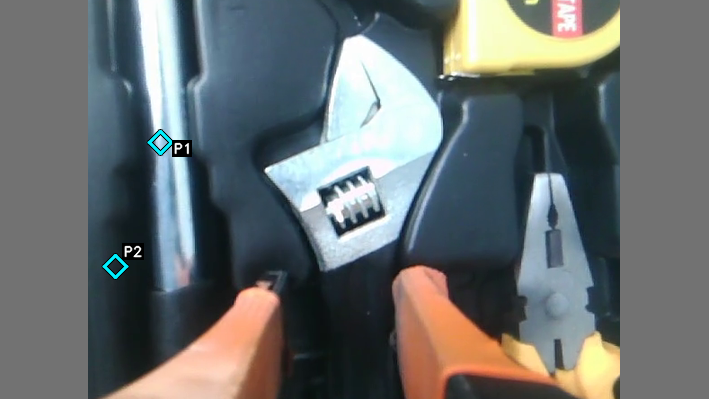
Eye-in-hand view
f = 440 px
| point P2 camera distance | 104 mm |
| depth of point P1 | 105 mm |
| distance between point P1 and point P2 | 31 mm |
